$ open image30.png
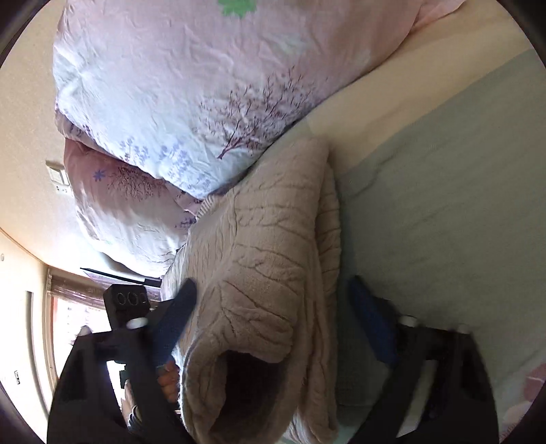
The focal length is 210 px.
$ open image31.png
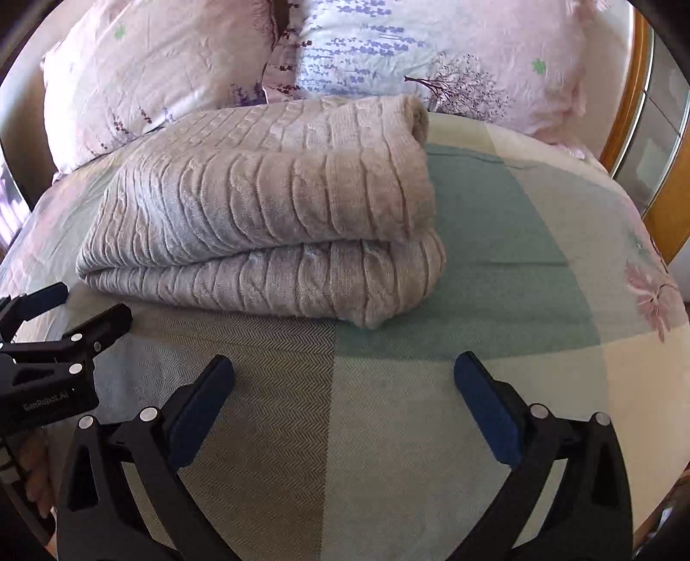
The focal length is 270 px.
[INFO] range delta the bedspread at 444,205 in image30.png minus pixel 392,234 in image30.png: -2.3 centimetres
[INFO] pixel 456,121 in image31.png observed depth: 24.6 centimetres
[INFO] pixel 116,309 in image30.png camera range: 21.5 centimetres
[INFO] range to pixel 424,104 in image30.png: 8.3 centimetres
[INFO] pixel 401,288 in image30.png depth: 8.9 centimetres
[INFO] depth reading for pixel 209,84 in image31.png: 23.4 centimetres
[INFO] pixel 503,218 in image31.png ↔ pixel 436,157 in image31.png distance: 8.2 centimetres
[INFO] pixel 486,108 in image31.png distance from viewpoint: 23.9 centimetres
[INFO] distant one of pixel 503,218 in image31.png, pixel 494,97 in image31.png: Pixel 494,97 in image31.png
